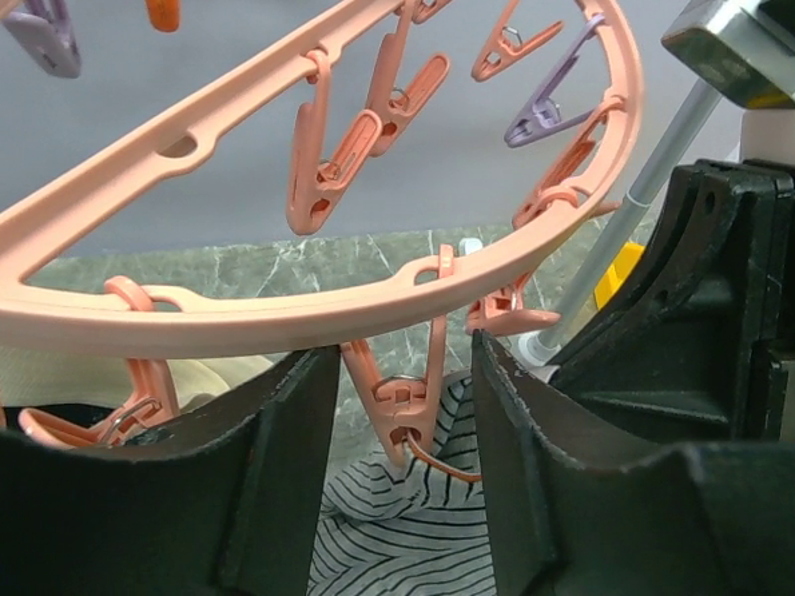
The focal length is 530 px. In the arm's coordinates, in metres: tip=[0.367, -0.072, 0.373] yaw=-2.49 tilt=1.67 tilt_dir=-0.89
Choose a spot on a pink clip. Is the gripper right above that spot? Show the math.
Pink clip: pixel (402, 405)
Spot straight below the gripper: (404, 340)
Error right in the image ≈ 0.006 m
Error up in the image ≈ -0.006 m
Image right, in the arm's axes = (cos(yaw), sin(yaw)) = (cos(-2.49), sin(-2.49)) = (-0.795, -0.606)
Image up, in the arm's axes = (-sin(yaw), cos(yaw)) = (0.606, -0.795)
Move = error right × image right + error up × image up = 0.006 × (-0.795, -0.606) + (-0.006) × (0.606, -0.795) = (-0.008, 0.001) m
Goal = tip + move = (0.367, -0.072) + (-0.008, 0.001) = (0.359, -0.071) m
Distance to move = √((-0.008)² + 0.001²) = 0.008 m
Lined up (within 0.02 m)? 0.008 < 0.02, so yes
